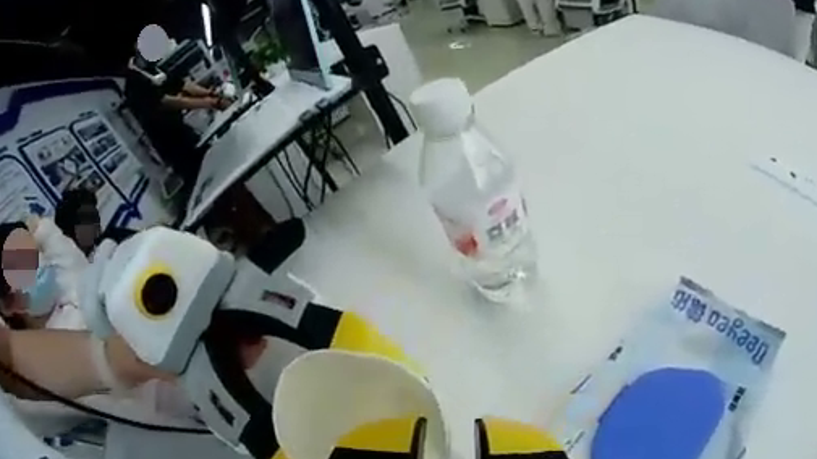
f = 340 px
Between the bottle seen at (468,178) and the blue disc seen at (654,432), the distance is 19 centimetres.
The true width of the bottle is 5 centimetres.
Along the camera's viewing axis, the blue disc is 16 centimetres out.
